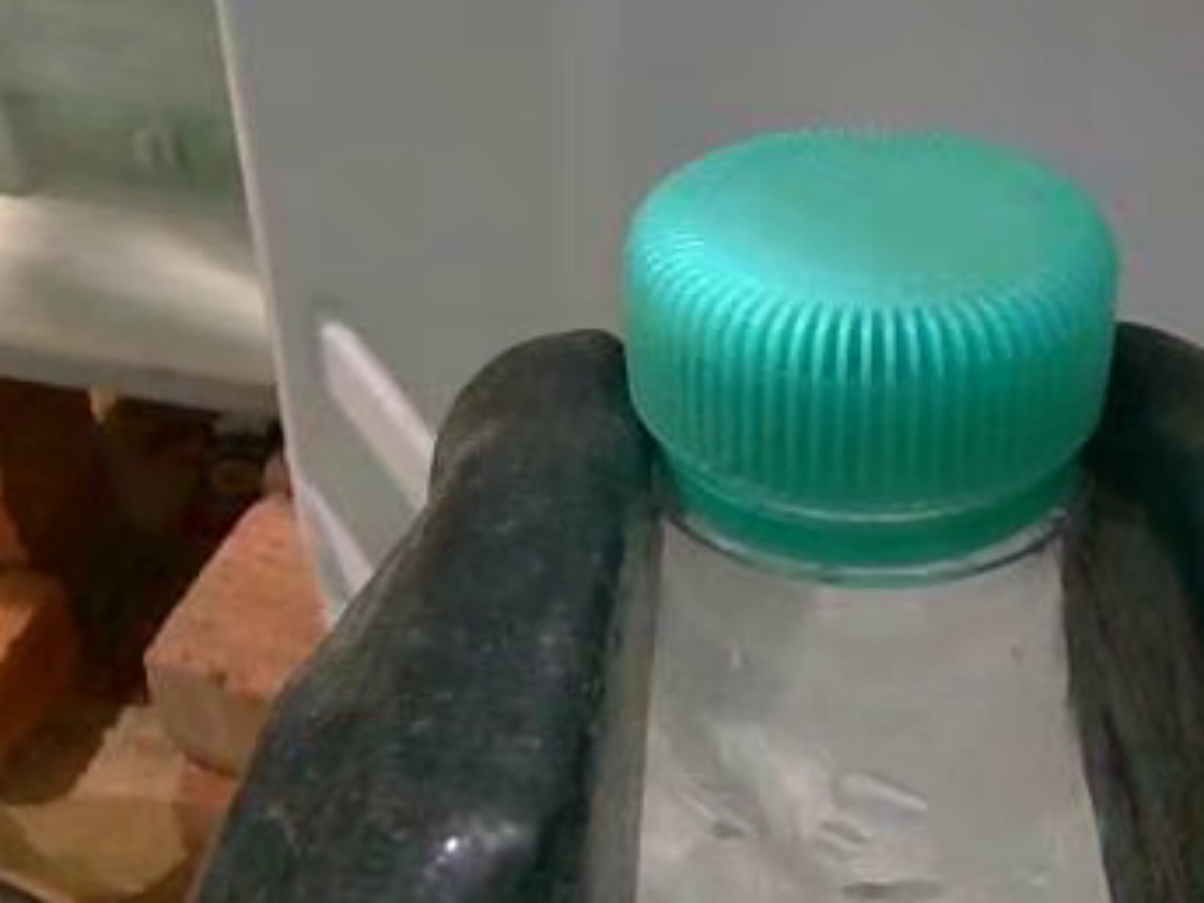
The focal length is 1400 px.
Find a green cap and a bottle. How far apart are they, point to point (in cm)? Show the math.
Green cap: pixel (862, 341), depth ≈ 7.3 cm
Bottle: pixel (848, 887), depth ≈ 10.5 cm
Offset across the image ≈ 4.1 cm
Depth offset = 10.5 - 7.3 = 3.2 cm
Total distance = √(offset across the image² + depth offset²) = √(4.1² + 3.2²) = 5.2 cm
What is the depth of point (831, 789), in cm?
9.7
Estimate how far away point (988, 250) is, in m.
0.08
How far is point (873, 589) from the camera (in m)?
0.08
